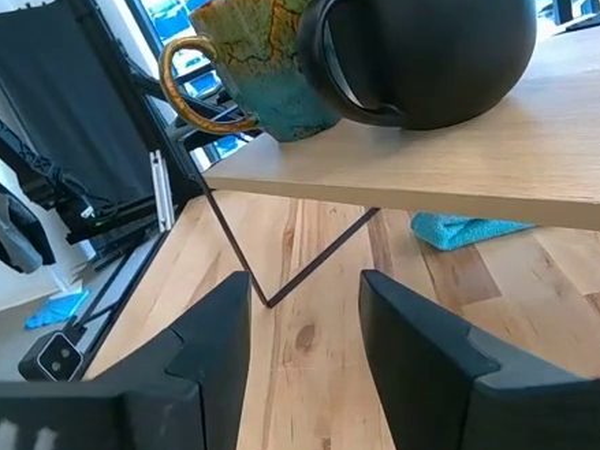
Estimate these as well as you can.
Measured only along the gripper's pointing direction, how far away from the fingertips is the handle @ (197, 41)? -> about 22.2 cm
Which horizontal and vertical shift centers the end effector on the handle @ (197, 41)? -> 5.9 cm left / 5.8 cm up
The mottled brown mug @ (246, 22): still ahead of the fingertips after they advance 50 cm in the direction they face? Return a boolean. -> false
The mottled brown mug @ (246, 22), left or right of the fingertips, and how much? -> 2.5 cm left
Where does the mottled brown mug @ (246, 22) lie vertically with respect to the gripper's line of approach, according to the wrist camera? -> 7.0 cm up
